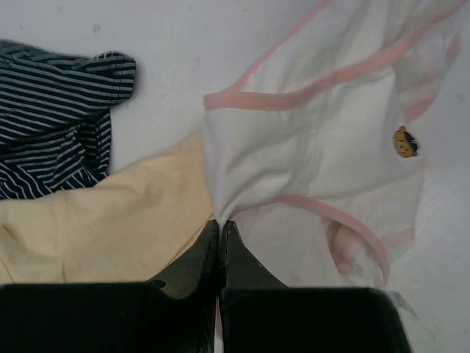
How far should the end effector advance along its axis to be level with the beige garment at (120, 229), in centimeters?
4.2
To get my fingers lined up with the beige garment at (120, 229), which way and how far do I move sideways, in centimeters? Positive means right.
-8.8
